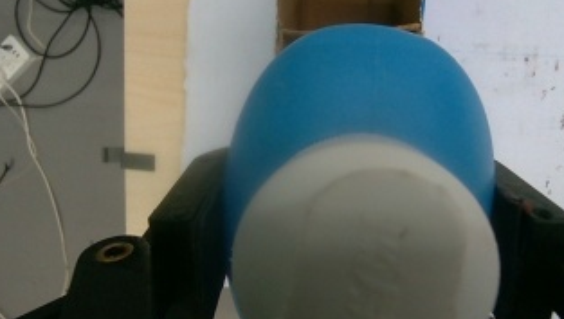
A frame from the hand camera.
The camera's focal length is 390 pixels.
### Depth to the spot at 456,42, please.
About 40.1 centimetres.

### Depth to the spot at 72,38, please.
About 119.3 centimetres.

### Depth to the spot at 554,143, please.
About 40.5 centimetres.

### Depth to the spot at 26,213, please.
About 137.7 centimetres.

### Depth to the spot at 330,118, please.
About 7.5 centimetres.

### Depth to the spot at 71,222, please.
About 135.9 centimetres.

